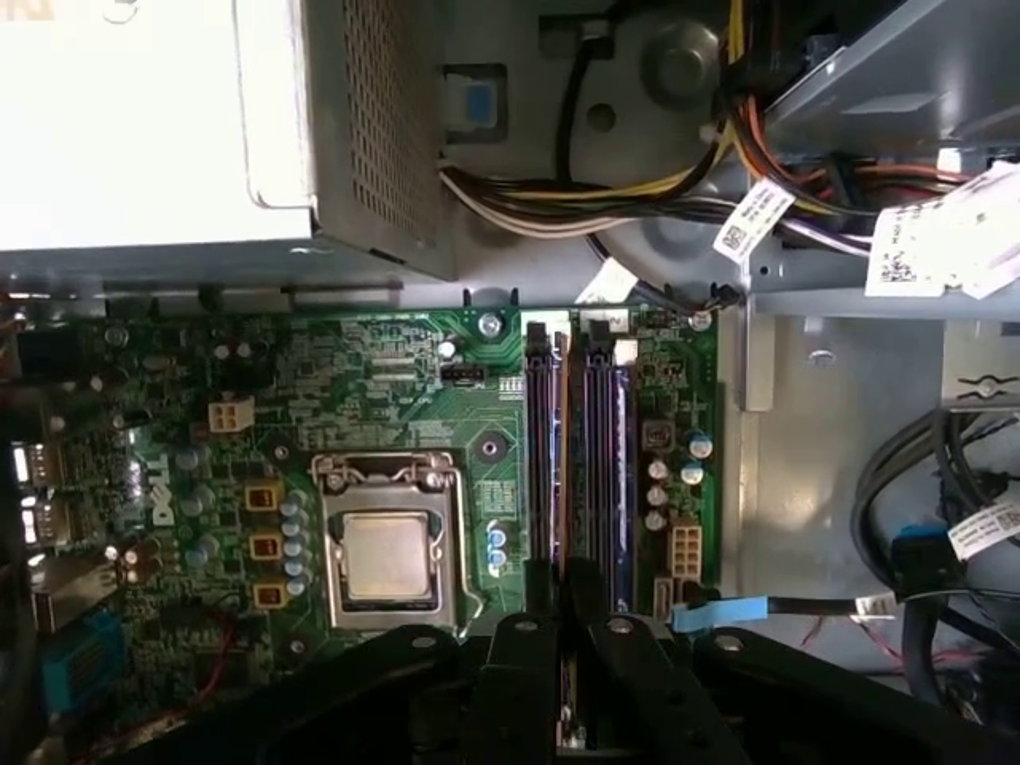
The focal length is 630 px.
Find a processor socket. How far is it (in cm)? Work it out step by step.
Pixel: (394, 506)
Opposite edges: (326, 547), (462, 531)
Span in pixels = sqrt((462 - 326)^2 + (547 - 531)^2) = 137 px
Actual span ≈ 4.9 cm
Distance from the camera = focal length * actual span / span in pixels = 630 * 4.9 / 137 = 22.5 cm
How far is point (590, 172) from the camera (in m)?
0.220
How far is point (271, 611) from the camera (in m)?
0.235
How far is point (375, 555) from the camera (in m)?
0.226
